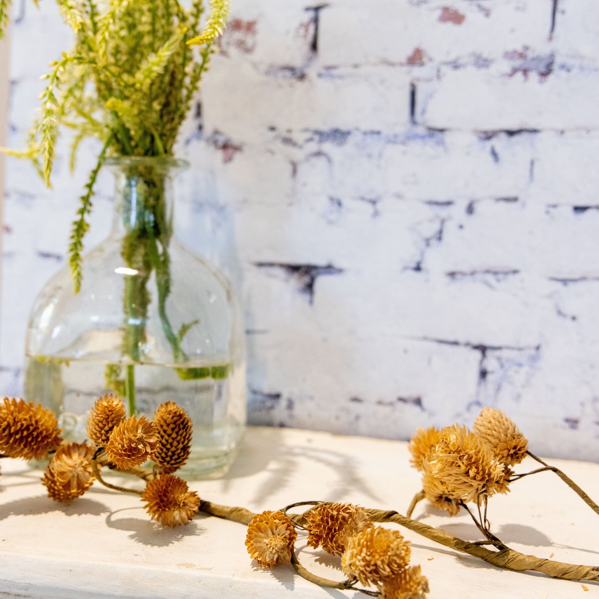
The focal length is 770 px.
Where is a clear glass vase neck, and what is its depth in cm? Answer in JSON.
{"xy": [144, 194], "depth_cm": 40.4}
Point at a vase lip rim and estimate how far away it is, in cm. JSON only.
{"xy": [148, 161], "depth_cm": 39.7}
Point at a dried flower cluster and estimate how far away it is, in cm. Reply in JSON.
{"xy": [467, 459], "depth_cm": 31.2}
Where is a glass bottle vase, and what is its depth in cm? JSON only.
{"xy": [144, 327], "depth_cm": 39.3}
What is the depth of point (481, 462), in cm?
31.3
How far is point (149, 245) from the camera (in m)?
0.402
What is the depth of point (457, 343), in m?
0.462
